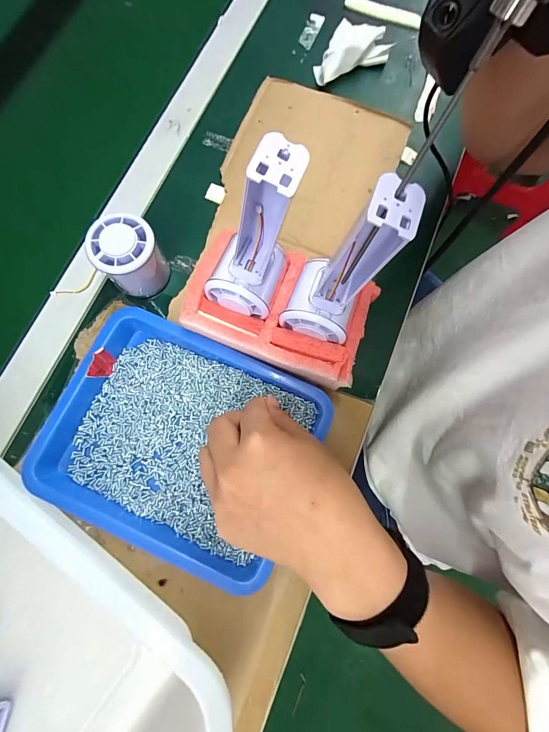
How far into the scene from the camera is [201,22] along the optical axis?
1.10 metres

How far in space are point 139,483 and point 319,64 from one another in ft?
1.67

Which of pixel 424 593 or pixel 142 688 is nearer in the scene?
pixel 424 593

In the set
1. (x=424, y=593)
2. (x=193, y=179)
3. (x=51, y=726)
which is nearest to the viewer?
(x=424, y=593)

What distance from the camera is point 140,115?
46.7cm

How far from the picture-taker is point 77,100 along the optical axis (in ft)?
1.33

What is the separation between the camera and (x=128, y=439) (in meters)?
0.29

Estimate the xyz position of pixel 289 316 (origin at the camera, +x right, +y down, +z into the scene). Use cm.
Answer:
(1.2, -3.9, 25.5)

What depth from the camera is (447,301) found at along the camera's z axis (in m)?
0.36

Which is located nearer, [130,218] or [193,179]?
[130,218]

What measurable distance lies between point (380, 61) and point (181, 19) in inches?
44.40

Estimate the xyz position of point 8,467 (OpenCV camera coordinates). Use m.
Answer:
(-0.231, 0.089, 0.280)

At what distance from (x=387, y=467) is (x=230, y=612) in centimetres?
22.1

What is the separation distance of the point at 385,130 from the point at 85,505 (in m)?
0.48

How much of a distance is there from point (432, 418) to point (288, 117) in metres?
0.37

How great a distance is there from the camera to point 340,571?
18.4cm

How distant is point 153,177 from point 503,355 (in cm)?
38.8

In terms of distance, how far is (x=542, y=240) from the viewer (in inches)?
10.22

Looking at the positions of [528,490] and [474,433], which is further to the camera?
[474,433]

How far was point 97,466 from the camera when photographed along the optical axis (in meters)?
0.28

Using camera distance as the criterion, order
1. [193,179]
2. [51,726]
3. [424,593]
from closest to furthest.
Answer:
[424,593] < [51,726] < [193,179]

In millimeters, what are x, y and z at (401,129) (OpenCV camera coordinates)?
(143, -266, 362)

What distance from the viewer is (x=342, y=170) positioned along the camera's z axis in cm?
36.1
